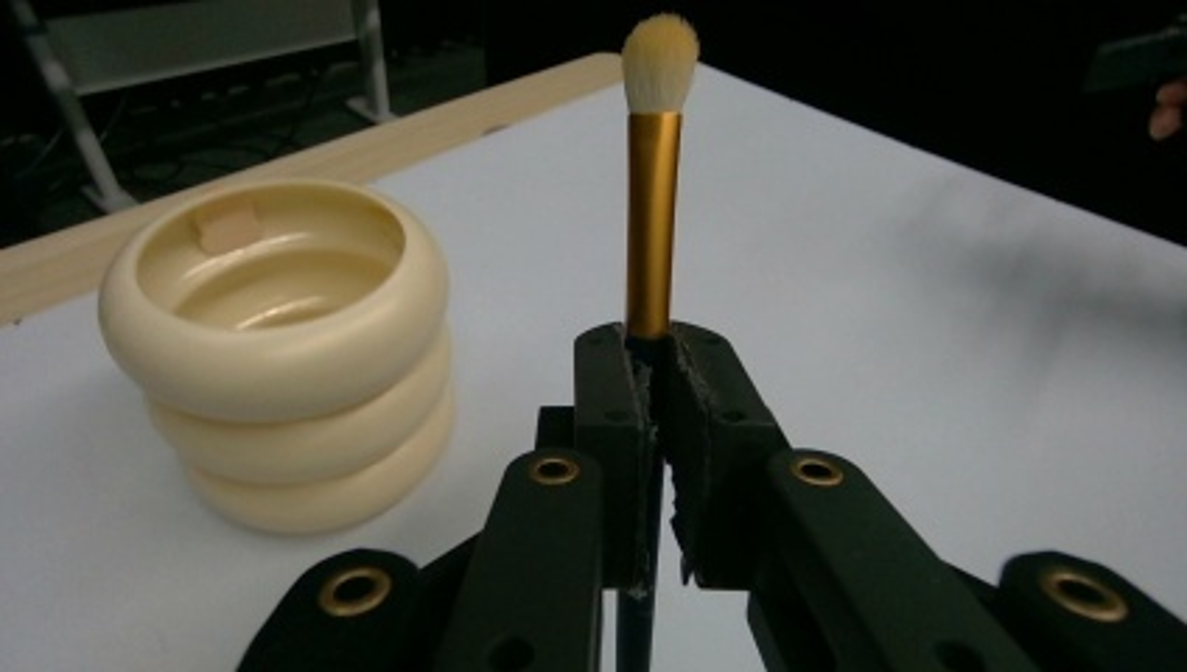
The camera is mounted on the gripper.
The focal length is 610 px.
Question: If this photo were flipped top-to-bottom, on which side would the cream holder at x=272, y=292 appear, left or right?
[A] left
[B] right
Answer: A

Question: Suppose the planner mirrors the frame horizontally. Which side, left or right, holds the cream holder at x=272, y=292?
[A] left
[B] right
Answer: B

